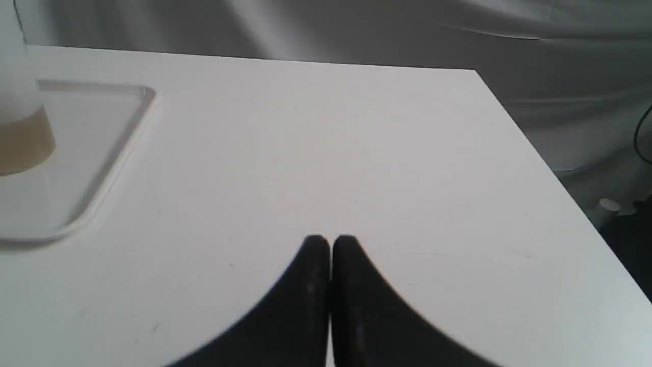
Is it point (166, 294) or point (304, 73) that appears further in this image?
point (304, 73)

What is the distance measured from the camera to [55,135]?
0.46 m

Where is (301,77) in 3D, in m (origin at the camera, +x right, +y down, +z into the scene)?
(-0.035, -0.137, 0.654)

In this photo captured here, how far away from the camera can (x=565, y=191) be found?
0.49m

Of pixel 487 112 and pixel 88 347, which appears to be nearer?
pixel 88 347

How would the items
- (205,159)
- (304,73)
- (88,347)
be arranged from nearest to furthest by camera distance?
(88,347) < (205,159) < (304,73)

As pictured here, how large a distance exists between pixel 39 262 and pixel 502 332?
337mm

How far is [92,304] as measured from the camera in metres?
0.31

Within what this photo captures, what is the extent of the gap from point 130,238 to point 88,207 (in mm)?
53

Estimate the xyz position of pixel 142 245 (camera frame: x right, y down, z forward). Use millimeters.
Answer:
(-143, 57, 356)

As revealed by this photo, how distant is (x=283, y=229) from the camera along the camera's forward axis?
1.278ft

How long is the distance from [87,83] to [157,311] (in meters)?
0.36

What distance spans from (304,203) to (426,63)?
836 millimetres

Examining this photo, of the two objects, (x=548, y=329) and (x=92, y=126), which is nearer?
(x=548, y=329)

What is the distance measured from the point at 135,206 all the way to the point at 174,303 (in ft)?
0.37

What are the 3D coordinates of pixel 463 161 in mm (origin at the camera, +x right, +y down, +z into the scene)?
(155, -13, 515)

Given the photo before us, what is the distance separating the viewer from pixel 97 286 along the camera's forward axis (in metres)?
0.32

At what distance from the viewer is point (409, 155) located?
1.677ft

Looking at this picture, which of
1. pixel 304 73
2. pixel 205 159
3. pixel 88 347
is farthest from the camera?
pixel 304 73

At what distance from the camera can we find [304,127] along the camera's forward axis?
0.54 metres

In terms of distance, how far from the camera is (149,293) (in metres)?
0.32

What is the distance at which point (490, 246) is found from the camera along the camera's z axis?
1.317ft

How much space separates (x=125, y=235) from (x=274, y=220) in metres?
0.12
